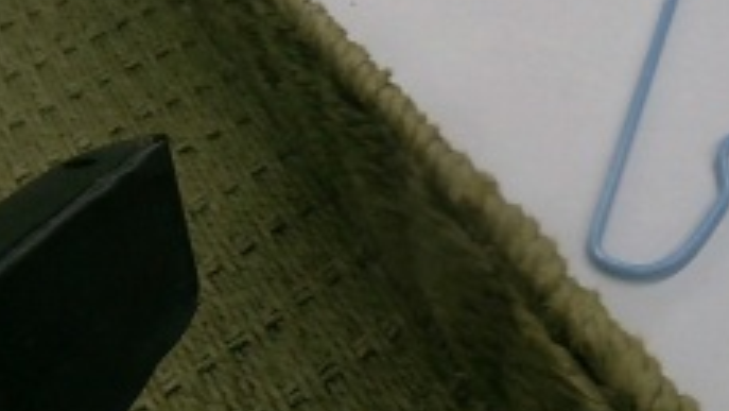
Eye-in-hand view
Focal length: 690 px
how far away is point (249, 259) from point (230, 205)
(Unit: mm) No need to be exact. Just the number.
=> 23
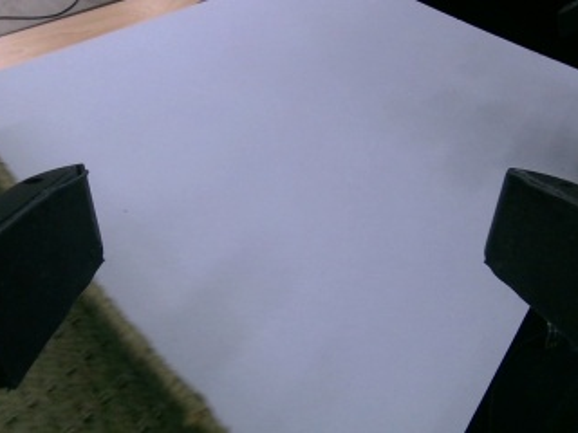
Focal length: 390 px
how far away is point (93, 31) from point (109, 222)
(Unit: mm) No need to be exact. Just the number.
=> 308
